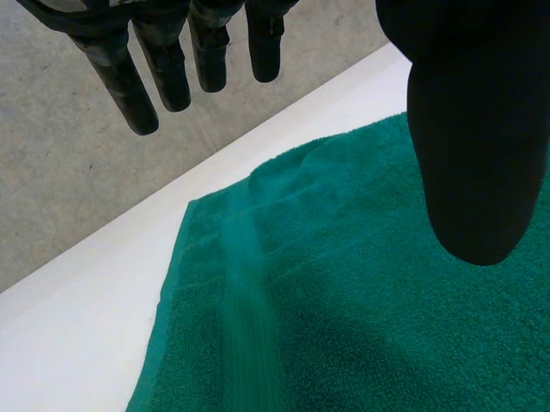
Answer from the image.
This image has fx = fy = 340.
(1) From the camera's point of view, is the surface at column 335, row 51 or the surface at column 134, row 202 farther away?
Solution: the surface at column 335, row 51
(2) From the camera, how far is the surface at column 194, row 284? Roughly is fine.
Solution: 30 cm
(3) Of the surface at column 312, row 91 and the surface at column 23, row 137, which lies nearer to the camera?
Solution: the surface at column 23, row 137
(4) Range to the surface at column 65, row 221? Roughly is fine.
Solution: 59 cm
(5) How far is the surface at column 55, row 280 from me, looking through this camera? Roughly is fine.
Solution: 49 cm
